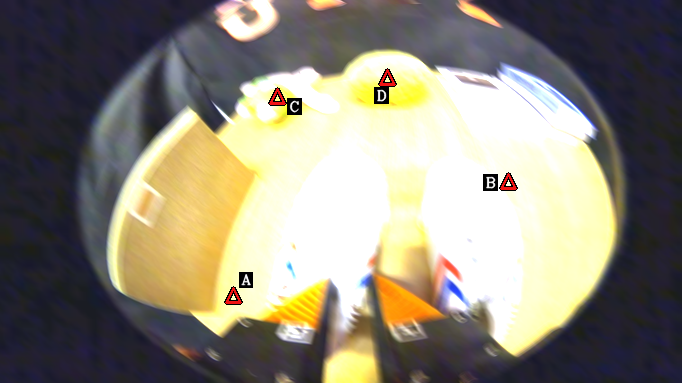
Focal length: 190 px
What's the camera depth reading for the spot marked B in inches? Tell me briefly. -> 6.6 inches from the camera.
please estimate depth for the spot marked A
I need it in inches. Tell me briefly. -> Roughly 7.6 inches from the viewpoint.
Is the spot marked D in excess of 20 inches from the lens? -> No.
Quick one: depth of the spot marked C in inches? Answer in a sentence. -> Its depth is about 13.9 inches.
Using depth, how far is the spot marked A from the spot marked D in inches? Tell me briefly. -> About 18.1 inches, straight-line.
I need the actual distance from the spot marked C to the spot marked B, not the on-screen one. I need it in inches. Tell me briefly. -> 18.3 inches
